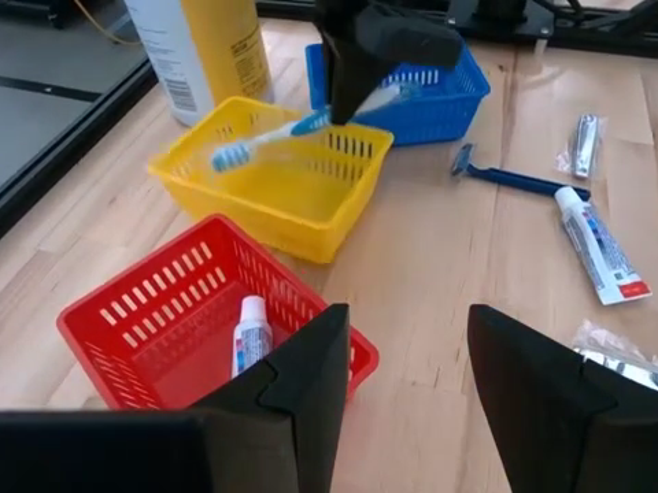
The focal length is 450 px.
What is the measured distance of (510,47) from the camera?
1.677ft

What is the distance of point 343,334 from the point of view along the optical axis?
0.304 ft

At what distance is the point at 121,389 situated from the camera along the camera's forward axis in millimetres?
243

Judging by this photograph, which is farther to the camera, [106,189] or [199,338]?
[106,189]

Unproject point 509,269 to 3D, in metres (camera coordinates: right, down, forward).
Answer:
(0.134, 0.017, 0.317)

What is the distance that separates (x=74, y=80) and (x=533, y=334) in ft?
8.568

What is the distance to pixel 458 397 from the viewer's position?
263 mm

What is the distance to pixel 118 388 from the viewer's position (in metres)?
0.243

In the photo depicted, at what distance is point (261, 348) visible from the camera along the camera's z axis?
0.898 ft

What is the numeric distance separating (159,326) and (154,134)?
23.5 cm

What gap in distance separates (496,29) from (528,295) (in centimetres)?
35.5

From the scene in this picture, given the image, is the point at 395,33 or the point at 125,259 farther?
the point at 125,259

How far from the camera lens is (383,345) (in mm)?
291

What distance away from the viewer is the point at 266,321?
291 mm

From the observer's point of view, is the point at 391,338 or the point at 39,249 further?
the point at 39,249

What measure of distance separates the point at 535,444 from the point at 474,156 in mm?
361

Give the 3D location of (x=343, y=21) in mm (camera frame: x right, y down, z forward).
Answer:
(10, -151, 298)

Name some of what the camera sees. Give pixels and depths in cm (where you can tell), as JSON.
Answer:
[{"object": "red bin", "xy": [191, 322], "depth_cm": 31.2}, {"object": "small toothpaste tube", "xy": [251, 336], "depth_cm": 27.8}, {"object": "blue toothbrush", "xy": [288, 130]}]
